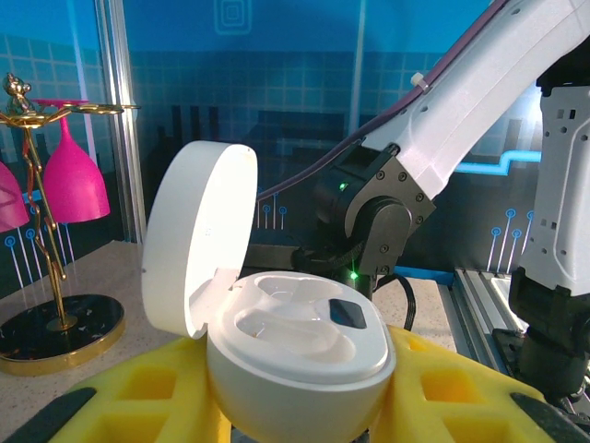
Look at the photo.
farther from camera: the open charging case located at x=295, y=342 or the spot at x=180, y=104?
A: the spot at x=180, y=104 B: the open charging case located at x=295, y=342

A: the spot at x=180, y=104

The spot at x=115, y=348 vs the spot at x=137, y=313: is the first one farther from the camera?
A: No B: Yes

A: No

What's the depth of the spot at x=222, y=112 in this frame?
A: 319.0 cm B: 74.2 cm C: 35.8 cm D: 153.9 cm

B: 74.2 cm

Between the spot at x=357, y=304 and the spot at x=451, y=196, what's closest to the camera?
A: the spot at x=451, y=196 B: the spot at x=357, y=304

B: the spot at x=357, y=304

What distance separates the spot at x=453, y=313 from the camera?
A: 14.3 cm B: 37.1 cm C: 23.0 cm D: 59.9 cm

D: 59.9 cm

